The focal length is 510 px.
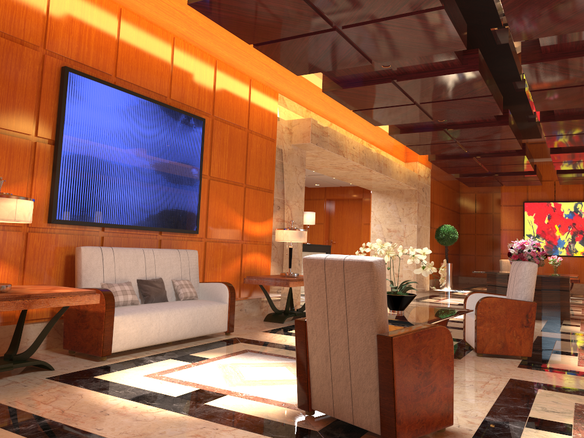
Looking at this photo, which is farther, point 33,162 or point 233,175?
point 233,175

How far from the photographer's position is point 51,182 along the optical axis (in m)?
4.57

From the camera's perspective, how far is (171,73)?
19.6 ft

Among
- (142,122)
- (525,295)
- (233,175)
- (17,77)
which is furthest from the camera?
(233,175)

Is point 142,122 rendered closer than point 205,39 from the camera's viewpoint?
Yes

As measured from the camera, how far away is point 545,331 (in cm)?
708

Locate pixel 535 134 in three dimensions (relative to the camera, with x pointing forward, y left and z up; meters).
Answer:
(12.84, -6.18, 1.64)

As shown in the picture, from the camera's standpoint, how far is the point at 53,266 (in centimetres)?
458

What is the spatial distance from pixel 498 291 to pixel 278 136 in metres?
4.78

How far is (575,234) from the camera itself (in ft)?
51.4

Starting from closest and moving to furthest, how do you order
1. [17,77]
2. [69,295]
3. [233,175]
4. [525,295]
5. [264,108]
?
[69,295] < [17,77] < [525,295] < [233,175] < [264,108]

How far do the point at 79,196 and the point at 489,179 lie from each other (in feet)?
41.7

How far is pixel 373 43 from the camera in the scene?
557cm

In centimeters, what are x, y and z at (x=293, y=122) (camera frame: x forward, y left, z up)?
(847, -3, 127)

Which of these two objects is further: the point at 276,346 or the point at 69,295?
the point at 276,346

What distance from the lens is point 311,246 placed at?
12226mm

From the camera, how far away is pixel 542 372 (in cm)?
447

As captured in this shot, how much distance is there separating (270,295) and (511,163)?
7.57m

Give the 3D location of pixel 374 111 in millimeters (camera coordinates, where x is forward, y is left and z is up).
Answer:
(8223, -1350, 1420)

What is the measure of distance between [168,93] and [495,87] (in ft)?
15.6

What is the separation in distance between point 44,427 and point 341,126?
27.2ft

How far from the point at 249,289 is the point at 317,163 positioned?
3695mm

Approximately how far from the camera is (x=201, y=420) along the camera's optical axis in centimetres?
287
